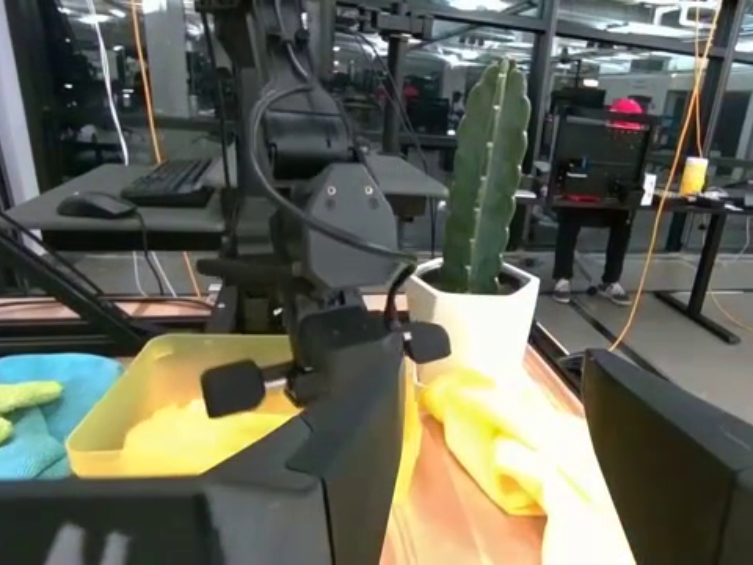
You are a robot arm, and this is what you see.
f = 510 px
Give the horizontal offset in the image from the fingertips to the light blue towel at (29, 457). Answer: left: 332mm
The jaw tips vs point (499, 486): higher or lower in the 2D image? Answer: higher
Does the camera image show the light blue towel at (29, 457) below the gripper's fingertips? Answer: yes
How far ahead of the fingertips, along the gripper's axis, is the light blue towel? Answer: 217mm
